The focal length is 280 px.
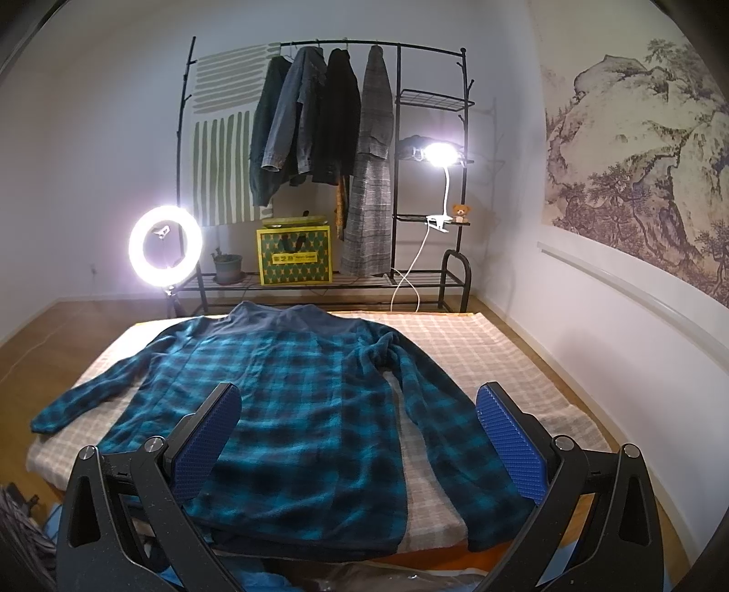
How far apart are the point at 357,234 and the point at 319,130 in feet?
1.461

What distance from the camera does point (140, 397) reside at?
407 mm

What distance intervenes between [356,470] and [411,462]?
0.085 metres

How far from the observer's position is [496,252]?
1.628m

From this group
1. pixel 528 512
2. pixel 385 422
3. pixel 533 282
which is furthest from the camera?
pixel 533 282

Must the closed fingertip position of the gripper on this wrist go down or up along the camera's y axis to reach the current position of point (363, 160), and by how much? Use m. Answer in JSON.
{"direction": "up", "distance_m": 0.582}

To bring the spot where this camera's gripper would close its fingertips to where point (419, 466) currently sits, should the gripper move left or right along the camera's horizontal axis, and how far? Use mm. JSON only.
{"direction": "right", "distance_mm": 86}

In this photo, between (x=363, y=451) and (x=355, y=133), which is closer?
(x=363, y=451)

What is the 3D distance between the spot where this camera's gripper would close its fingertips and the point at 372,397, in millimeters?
360

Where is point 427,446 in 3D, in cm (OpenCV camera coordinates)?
(10.3, 21.8, 37.2)

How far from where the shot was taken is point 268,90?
81.8 cm

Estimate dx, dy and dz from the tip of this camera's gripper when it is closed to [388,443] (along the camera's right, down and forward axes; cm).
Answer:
(4.1, 17.1, 23.9)

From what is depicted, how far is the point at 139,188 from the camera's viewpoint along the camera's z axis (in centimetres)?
134.2

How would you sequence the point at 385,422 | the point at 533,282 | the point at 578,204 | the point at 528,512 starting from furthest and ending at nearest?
the point at 533,282 → the point at 578,204 → the point at 385,422 → the point at 528,512

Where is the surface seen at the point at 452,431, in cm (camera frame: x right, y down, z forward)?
(14.8, 20.6, 39.3)

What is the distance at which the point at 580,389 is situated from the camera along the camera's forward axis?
2.765 feet

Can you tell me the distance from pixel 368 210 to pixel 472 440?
3.036 ft

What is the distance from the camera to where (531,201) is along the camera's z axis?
117.4 cm

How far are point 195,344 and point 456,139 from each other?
1.753 meters

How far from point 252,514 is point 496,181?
1.935 metres

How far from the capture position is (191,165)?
1056mm

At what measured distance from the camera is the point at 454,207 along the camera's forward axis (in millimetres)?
1253

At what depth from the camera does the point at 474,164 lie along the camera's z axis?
60.23 inches

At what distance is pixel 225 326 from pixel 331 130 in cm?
77.3

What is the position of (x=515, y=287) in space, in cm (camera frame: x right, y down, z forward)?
(90.5, -9.1, 142.9)

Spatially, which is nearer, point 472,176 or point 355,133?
point 355,133

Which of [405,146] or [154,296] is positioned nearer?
[405,146]
